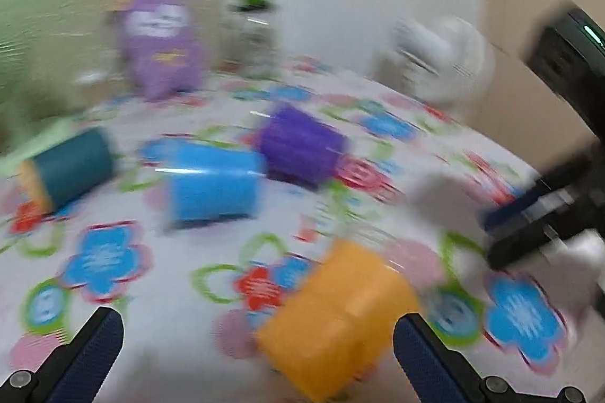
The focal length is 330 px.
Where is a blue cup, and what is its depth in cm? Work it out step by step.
Location: (213, 183)
Edges: (167, 183), (264, 175)
Apparent size = sqrt((264 - 167)^2 + (183 - 175)^2) = 97 px
True size ≈ 7.6 cm
Depth = focal length * true size / apparent size = 330 * 7.6 / 97 = 25.9 cm
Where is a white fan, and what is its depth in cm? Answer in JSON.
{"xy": [445, 58], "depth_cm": 67.2}
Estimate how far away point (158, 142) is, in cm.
41.0
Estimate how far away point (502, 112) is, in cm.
98.0
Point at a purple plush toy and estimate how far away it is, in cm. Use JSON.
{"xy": [160, 46], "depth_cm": 48.1}
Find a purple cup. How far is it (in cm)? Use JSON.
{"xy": [301, 149], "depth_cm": 28.0}
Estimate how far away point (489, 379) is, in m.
0.06
